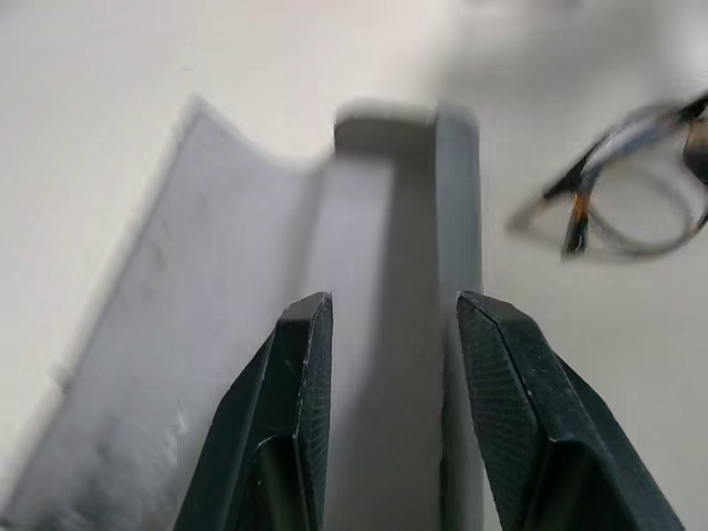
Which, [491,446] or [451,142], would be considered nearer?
[491,446]

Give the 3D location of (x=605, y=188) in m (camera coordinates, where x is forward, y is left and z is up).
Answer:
(0.163, -0.095, 0.030)

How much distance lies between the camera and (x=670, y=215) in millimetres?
154

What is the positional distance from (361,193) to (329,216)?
16 mm

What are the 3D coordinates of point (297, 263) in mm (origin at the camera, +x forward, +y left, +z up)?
(162, 21, 1)

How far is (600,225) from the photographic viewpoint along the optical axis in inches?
6.15

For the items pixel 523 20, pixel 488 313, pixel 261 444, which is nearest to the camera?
pixel 261 444

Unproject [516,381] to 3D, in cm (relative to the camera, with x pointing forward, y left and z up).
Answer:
(6.5, -2.4, -1.7)

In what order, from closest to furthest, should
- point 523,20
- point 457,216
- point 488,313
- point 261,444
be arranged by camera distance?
point 261,444
point 488,313
point 457,216
point 523,20

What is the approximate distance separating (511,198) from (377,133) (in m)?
0.057

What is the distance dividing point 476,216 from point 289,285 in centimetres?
6.9

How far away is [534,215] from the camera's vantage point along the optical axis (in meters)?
0.161

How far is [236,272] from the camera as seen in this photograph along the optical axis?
162mm

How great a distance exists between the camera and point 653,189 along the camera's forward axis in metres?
0.160

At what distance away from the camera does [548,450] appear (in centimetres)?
5.7

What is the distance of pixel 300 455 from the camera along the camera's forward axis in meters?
0.060

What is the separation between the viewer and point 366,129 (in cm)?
16.9

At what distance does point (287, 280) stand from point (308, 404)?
95mm

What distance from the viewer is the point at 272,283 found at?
15.8 cm

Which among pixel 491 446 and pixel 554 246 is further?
pixel 554 246

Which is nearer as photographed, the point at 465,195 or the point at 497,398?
the point at 497,398

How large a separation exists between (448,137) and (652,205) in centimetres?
8.0

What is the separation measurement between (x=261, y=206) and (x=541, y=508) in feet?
0.483
